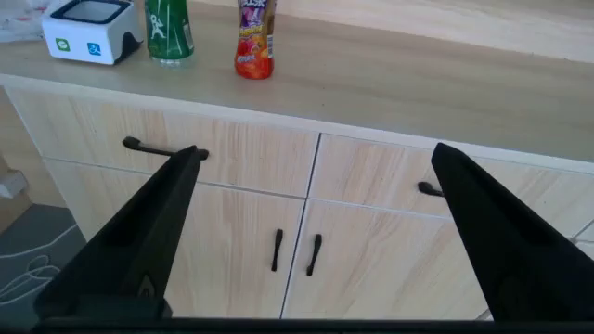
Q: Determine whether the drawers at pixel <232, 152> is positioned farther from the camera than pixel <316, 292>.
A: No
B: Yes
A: A: No
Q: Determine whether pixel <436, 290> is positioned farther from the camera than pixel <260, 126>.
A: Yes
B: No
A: A: Yes
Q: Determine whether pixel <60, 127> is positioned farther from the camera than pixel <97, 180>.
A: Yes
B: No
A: B: No
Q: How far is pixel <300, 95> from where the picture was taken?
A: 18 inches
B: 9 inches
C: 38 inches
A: A: 18 inches
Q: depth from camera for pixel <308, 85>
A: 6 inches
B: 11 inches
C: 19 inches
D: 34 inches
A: C: 19 inches
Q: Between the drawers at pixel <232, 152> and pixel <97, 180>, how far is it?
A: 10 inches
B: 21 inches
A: A: 10 inches
